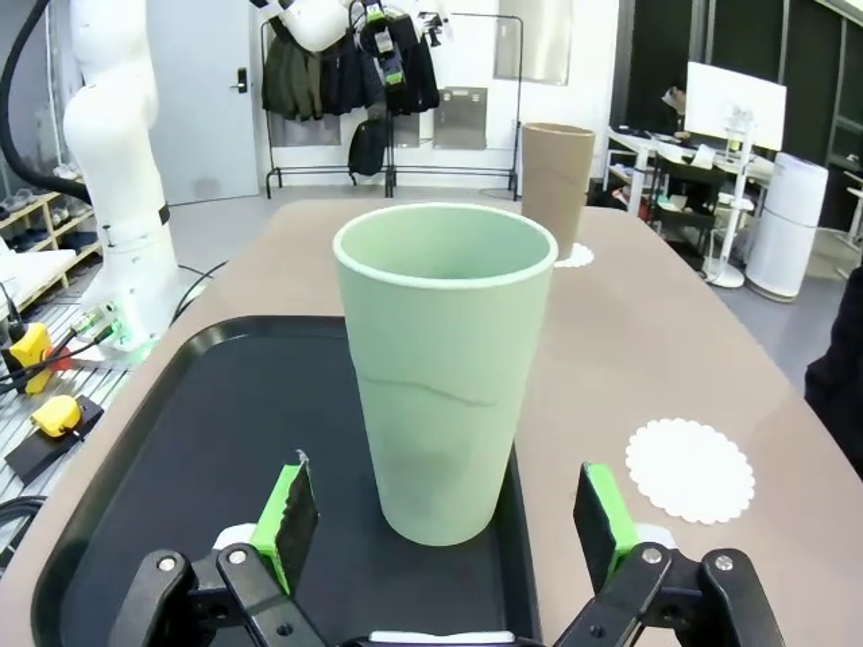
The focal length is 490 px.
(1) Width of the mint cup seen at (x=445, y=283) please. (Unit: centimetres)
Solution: About 7.0 cm.
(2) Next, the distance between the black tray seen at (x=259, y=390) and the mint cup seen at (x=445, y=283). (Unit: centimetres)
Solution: About 25.0 cm.
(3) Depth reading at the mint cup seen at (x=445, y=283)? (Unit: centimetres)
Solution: About 15.1 cm.
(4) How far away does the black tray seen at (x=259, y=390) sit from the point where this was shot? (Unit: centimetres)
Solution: About 35.4 cm.
